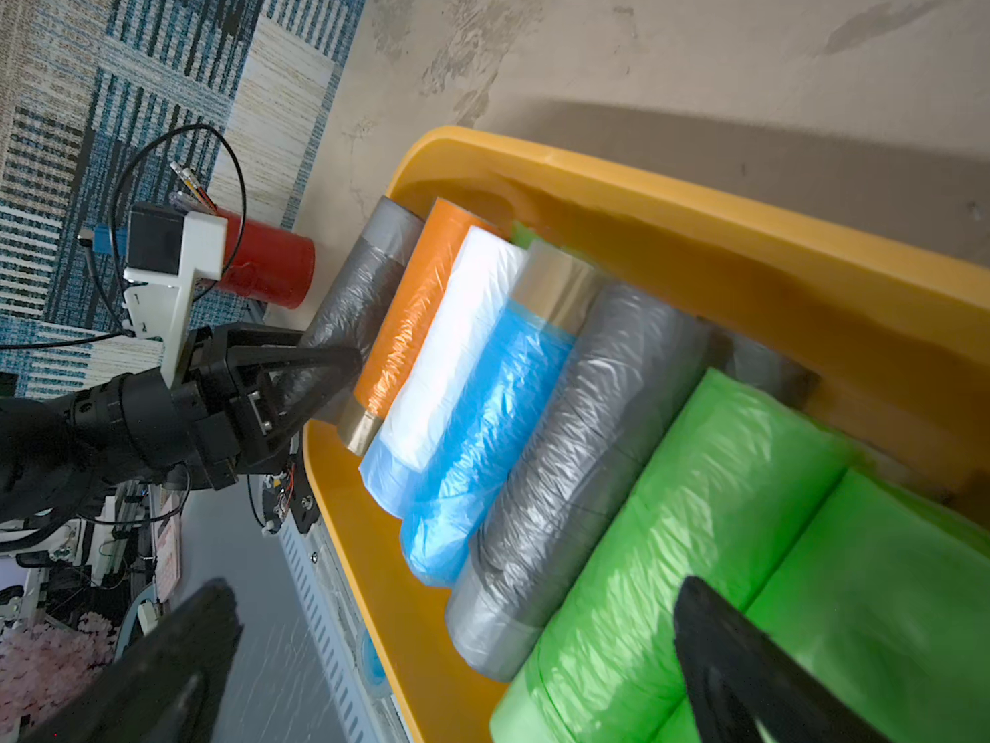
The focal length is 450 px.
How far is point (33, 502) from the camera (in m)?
0.207
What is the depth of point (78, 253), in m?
0.612
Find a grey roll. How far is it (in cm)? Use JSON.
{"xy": [640, 354], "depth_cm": 14.8}
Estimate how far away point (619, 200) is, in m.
0.197
